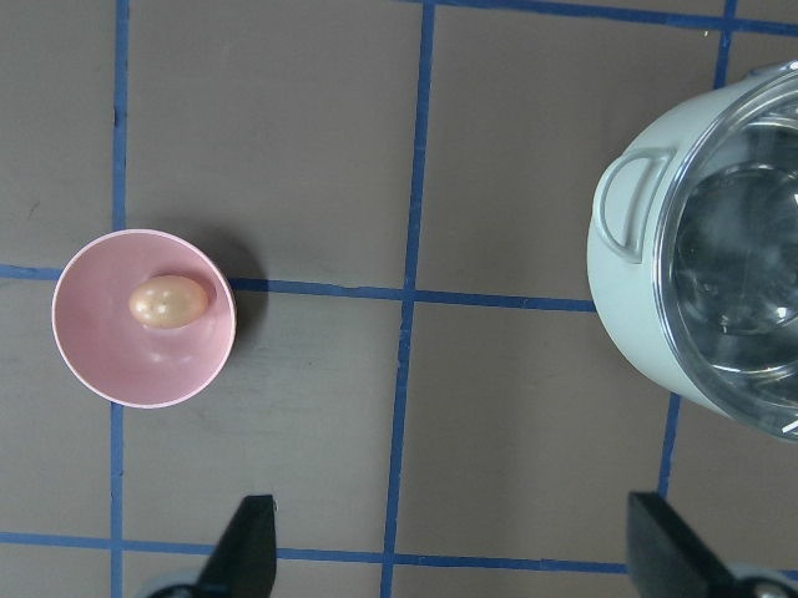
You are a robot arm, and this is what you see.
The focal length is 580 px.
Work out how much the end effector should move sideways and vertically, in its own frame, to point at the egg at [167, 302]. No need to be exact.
0.19 metres left; 0.03 metres up
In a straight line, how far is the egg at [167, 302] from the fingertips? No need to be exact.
0.35 metres
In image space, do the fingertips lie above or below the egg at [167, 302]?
below
